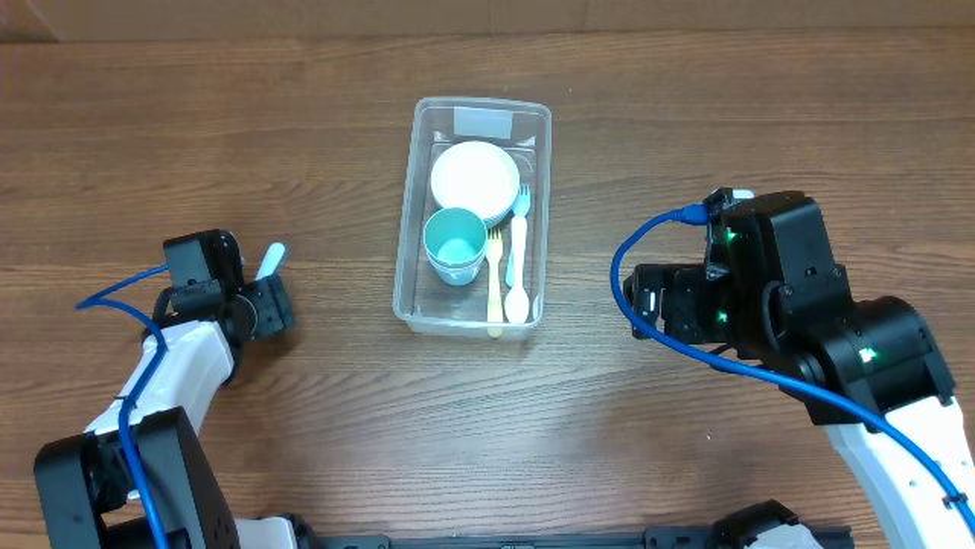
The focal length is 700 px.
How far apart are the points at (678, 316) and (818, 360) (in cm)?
16.6
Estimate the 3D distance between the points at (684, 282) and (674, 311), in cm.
2.6
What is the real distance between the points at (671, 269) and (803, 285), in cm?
13.4
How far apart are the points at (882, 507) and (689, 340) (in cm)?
19.8
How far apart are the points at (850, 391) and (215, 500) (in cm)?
41.1
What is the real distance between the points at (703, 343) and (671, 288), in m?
0.06
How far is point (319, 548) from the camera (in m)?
0.73
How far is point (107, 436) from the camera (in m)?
0.45
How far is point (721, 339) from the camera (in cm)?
56.5
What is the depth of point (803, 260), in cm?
46.5
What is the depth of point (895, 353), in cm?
41.8
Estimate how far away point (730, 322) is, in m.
0.54
